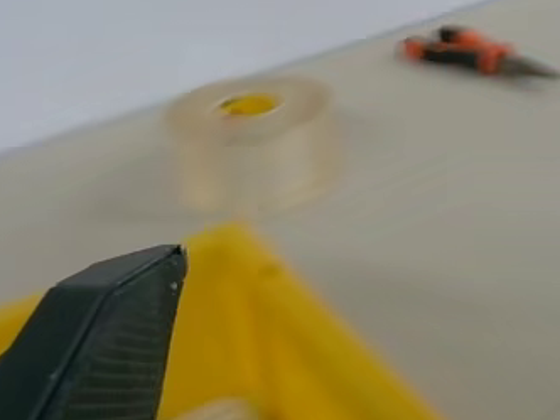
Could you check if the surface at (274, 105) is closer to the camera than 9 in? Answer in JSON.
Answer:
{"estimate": false}
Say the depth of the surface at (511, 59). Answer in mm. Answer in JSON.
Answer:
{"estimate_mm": 605}
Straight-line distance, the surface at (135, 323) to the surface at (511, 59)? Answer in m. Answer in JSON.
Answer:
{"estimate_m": 0.593}
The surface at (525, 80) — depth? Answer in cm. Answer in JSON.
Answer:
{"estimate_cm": 59.0}
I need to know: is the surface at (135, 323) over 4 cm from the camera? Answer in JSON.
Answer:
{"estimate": true}
